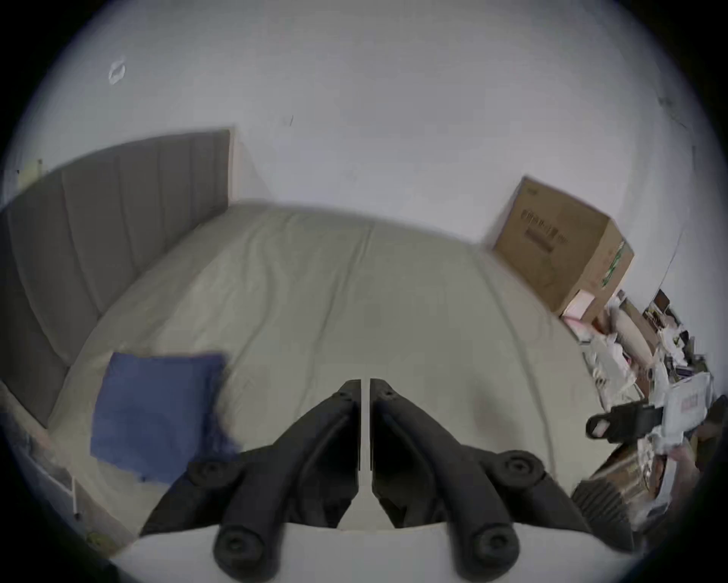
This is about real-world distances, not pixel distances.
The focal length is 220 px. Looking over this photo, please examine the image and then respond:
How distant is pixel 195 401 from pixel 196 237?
0.57 metres

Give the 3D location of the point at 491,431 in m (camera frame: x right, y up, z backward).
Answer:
(0.220, -0.241, -0.280)

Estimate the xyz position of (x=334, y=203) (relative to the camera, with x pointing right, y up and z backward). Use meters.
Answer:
(-0.141, 0.428, -0.972)

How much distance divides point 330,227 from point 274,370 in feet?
2.03

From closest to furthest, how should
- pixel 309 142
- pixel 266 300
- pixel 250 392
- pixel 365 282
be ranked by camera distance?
pixel 250 392 → pixel 266 300 → pixel 365 282 → pixel 309 142

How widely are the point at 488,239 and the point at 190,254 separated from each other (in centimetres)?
142.0

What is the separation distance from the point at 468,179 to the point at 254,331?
113.0 cm

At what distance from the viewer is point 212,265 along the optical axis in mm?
463

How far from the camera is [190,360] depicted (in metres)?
0.26

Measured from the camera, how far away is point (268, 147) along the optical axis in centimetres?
77.1

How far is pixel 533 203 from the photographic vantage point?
848 mm

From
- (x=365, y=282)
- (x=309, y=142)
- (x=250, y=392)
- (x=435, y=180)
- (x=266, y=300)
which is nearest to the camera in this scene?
(x=250, y=392)

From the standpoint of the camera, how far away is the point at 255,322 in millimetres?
367

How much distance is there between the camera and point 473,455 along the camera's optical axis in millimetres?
49

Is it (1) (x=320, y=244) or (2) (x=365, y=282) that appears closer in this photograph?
(2) (x=365, y=282)

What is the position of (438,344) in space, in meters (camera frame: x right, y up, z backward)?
(0.158, -0.109, -0.431)

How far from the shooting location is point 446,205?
1006mm

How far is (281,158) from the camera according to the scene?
813 mm

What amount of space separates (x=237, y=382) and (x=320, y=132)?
967 mm

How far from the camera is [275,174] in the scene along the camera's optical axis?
2.812ft

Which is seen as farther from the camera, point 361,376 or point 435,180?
point 435,180

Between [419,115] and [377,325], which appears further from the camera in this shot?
[419,115]

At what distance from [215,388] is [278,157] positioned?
95.5cm
